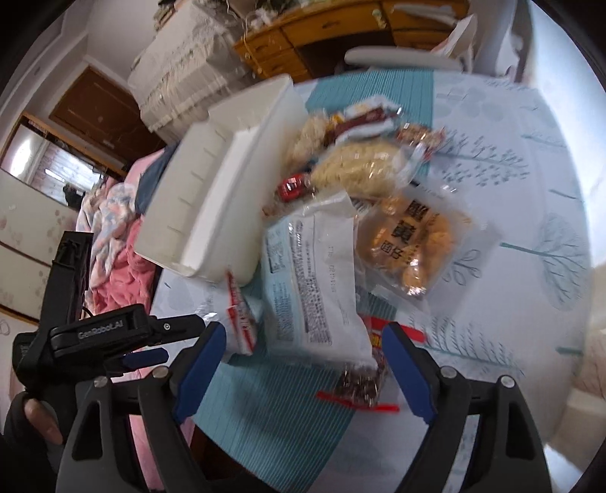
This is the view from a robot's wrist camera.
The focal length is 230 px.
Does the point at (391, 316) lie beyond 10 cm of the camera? yep
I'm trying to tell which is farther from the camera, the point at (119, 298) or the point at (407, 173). the point at (119, 298)
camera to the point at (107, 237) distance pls 85.1 cm
